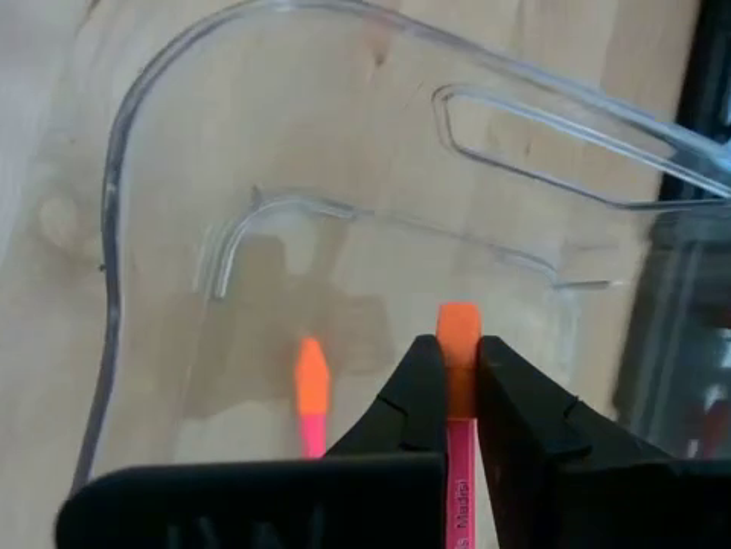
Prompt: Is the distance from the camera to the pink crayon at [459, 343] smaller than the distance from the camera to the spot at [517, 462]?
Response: No

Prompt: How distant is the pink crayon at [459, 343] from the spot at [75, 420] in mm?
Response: approx 133mm

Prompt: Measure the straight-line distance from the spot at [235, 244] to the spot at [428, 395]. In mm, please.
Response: Close to 117mm.

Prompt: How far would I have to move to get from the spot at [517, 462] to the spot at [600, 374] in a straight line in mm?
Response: Around 177mm.

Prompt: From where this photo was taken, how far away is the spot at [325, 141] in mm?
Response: I'd estimate 182mm.

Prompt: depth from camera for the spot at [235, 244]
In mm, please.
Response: Around 175mm.

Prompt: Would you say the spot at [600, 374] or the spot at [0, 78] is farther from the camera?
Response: The spot at [600, 374] is farther.

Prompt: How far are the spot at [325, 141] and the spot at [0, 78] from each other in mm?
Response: Straight line: 97mm.

